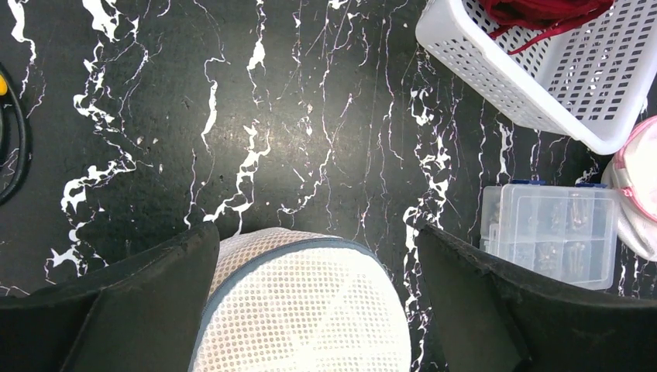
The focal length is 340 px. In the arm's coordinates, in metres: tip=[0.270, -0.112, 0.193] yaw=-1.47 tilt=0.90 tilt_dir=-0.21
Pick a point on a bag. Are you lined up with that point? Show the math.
Bag: pixel (302, 310)
Spot straight below the gripper: (250, 201)
Offset right in the picture ~ 0.016 m
Offset up in the picture ~ -0.065 m
Picture right, in the arm's axes = (cos(yaw), sin(yaw)) = (cos(-1.47), sin(-1.47)) = (0.101, -0.995)
Picture up, in the arm's axes = (-sin(yaw), cos(yaw)) = (0.995, 0.101)
Move = offset right * picture right + offset up * picture up = 0.016 * (0.101, -0.995) + (-0.065) * (0.995, 0.101) = (-0.063, -0.022) m
Goal = tip + move = (0.270, -0.112) + (-0.063, -0.022) = (0.207, -0.134) m
Length of the move = sqrt((-0.063)**2 + (-0.022)**2) = 0.067 m
Lined up (within 0.02 m)? 0.067 >= 0.02, so no
